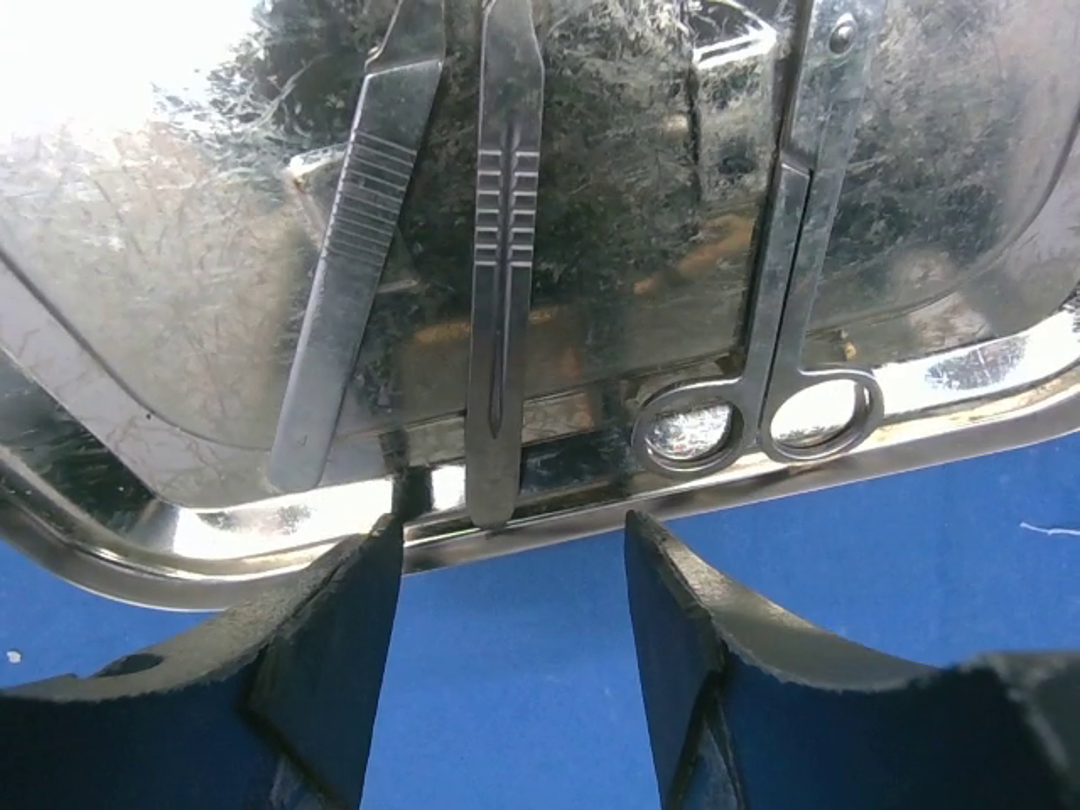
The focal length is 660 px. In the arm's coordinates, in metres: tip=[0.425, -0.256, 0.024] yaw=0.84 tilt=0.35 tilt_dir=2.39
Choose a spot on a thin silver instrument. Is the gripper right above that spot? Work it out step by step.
Thin silver instrument: pixel (402, 71)
Spot straight below the gripper: (515, 511)
Offset right in the image ~ -0.015 m
Offset up in the image ~ 0.090 m
Image right, in the arm's axes = (cos(yaw), sin(yaw)) = (cos(0.84), sin(0.84)) = (0.667, 0.745)
Image up, in the arm's axes = (-sin(yaw), cos(yaw)) = (-0.745, 0.667)
Move = offset right * image right + offset up * image up = -0.015 * (0.667, 0.745) + 0.090 * (-0.745, 0.667) = (-0.077, 0.049) m
New position = tip + move = (0.425, -0.256) + (-0.077, 0.049) = (0.348, -0.207) m
Distance to move = sqrt((-0.077)**2 + 0.049**2) = 0.091 m
Lined up (within 0.02 m)? 0.091 >= 0.02, so no
